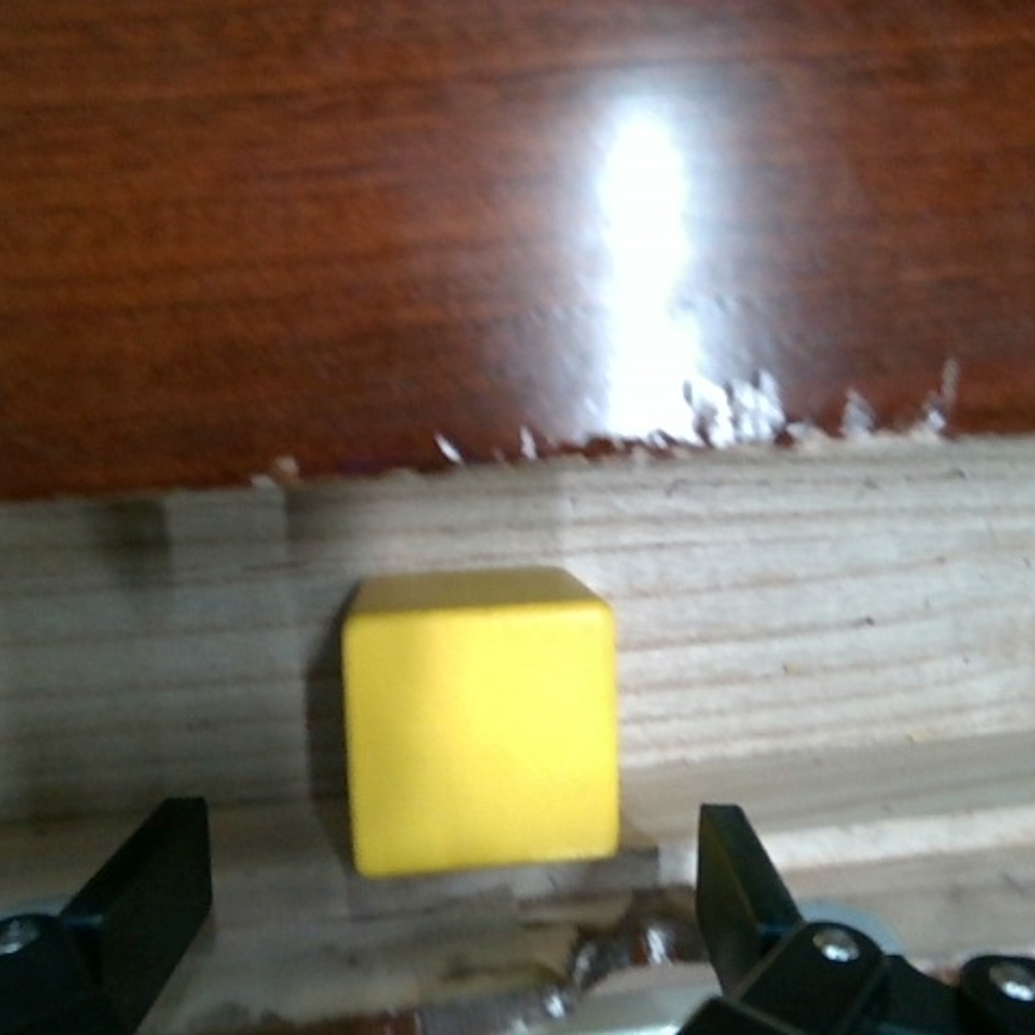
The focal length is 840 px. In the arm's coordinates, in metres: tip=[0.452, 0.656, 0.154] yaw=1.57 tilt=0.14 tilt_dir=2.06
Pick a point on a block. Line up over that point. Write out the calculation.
Block: pixel (479, 719)
Spot straight below the gripper: (461, 824)
Offset right in the picture ≈ 0.003 m
Offset up in the picture ≈ 0.024 m
Picture right, in the arm's axes = (cos(yaw), sin(yaw)) = (cos(1.57), sin(1.57)) = (0.001, 1.000)
Picture up, in the arm's axes = (-sin(yaw), cos(yaw)) = (-1.000, 0.001)
Move = offset right × picture right + offset up × picture up = 0.003 × (0.001, 1.000) + 0.024 × (-1.000, 0.001) = (-0.024, 0.003) m
Target = tip + move = (0.452, 0.656) + (-0.024, 0.003) = (0.428, 0.659) m
Distance to move = √((-0.024)² + 0.003²) = 0.024 m
Lined up before moving (within 0.02 m)? 0.024 ≥ 0.02, so no
